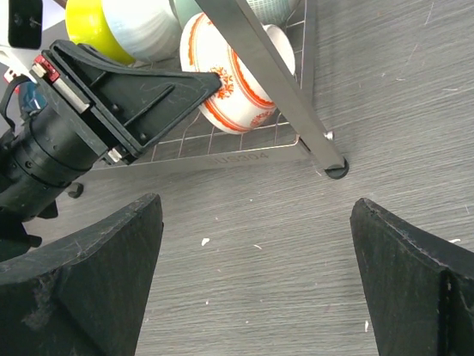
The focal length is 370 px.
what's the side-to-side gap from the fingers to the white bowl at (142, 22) Left: 131 mm
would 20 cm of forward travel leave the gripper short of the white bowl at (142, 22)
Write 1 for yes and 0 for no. 1
